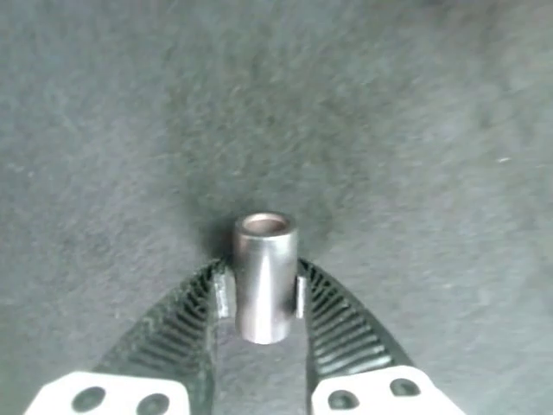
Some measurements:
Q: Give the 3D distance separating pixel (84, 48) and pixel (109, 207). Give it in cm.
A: 4.5 centimeters
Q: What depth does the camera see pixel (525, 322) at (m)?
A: 0.153 meters
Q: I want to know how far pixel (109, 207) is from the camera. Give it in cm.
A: 11.9 centimeters
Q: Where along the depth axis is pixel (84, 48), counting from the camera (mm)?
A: 103 millimeters
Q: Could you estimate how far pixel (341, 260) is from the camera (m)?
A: 0.134 meters
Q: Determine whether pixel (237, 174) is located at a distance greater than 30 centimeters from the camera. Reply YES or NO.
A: NO
